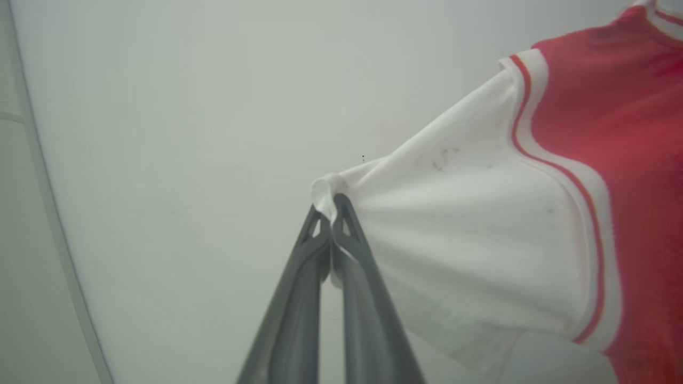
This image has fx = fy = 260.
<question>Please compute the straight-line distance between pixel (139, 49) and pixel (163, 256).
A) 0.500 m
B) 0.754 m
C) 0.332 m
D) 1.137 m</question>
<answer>A</answer>
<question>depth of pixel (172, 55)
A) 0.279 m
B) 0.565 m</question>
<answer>B</answer>
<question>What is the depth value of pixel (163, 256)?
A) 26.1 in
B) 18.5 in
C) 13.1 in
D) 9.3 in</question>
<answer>A</answer>
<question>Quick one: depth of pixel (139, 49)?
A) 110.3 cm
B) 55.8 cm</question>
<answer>B</answer>
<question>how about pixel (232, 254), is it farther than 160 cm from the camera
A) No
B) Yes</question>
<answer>A</answer>
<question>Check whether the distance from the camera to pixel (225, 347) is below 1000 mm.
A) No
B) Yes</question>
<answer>B</answer>
